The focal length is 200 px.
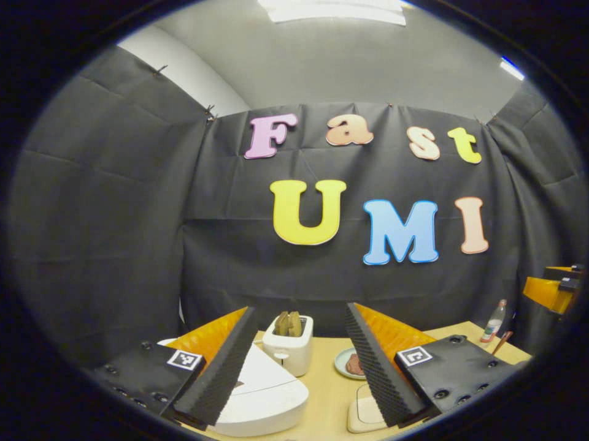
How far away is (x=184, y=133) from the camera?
1036 millimetres

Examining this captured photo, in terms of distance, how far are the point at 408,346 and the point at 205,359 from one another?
0.11 metres

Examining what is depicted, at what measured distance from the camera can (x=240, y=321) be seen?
0.12 m

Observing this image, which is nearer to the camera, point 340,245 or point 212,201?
point 340,245

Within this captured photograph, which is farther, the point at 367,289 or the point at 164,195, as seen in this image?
the point at 164,195

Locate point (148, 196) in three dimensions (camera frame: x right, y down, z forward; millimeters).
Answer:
(-773, -145, 819)

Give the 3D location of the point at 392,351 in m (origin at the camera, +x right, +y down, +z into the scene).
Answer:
(0.051, 0.077, 0.070)

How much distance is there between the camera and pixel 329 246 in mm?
865

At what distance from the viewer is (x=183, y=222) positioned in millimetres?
1078

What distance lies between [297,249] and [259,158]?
2.051 ft

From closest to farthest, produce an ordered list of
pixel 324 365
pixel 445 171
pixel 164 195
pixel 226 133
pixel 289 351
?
pixel 289 351 → pixel 324 365 → pixel 445 171 → pixel 164 195 → pixel 226 133

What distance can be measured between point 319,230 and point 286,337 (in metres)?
0.53

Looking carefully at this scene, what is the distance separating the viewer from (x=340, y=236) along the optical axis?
2.828 ft

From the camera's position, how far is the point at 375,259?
31.49 inches

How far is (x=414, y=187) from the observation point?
2.651ft

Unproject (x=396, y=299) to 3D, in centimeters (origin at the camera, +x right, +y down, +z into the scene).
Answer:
(46.2, 40.9, 73.7)

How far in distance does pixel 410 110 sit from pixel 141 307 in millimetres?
2004

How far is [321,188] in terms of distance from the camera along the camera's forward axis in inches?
35.99

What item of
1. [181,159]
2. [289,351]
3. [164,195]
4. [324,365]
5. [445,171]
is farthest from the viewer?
[181,159]

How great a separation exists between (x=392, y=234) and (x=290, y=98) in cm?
270.7

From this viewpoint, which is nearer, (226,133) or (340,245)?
(340,245)

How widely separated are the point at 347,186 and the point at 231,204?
2.018 feet

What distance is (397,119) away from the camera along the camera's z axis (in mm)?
894
